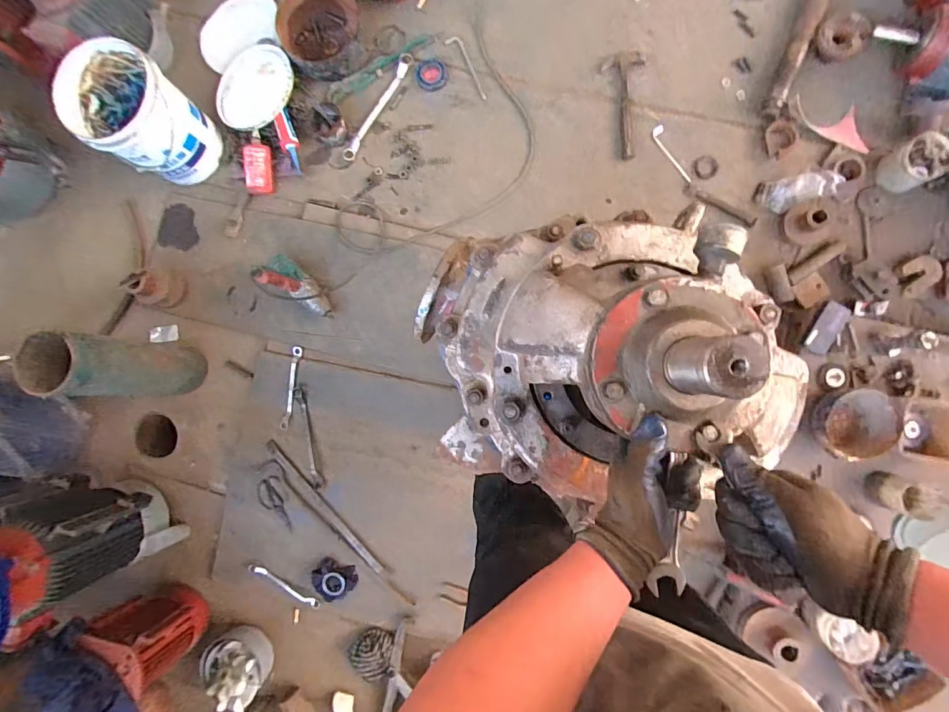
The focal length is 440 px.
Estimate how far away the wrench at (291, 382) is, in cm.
137.9
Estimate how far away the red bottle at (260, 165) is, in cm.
140.0
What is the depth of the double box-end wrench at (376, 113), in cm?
141.8
